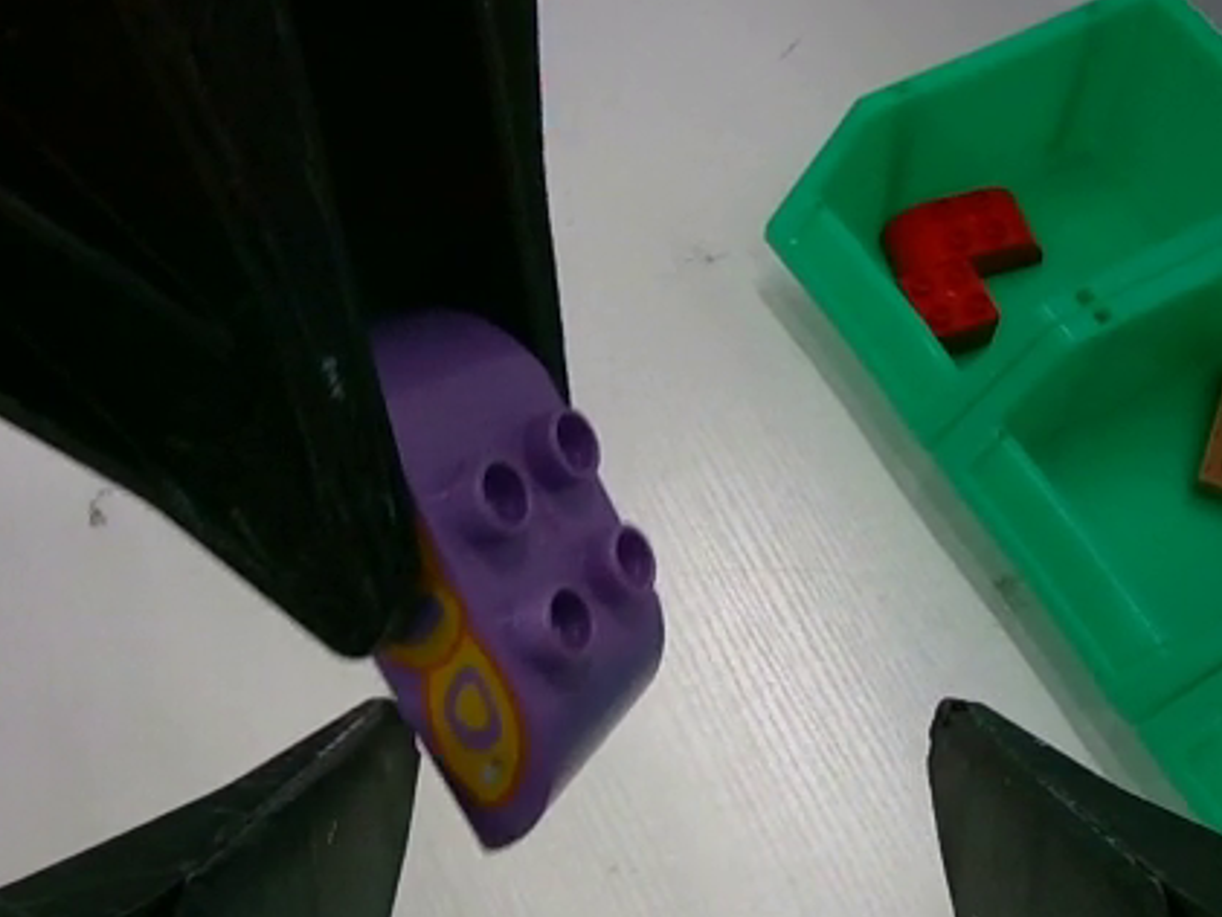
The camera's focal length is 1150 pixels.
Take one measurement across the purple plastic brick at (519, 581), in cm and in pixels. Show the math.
Real size ≈ 6.0 cm
Endpoints: (518, 342), (522, 833)
Apparent size = √((522 − 518)² + (833 − 342)²) = 491 px
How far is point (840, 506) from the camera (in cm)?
44.5
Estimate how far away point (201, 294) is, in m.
0.11
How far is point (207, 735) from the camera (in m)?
0.41
